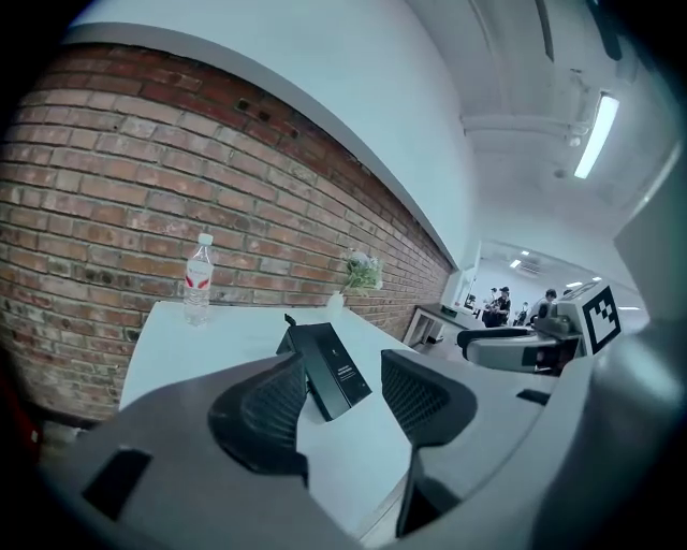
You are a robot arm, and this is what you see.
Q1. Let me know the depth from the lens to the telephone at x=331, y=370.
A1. I'd say 292 millimeters.

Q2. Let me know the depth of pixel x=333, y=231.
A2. I'd say 694 millimeters.

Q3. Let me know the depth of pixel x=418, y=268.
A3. I'd say 1455 millimeters.

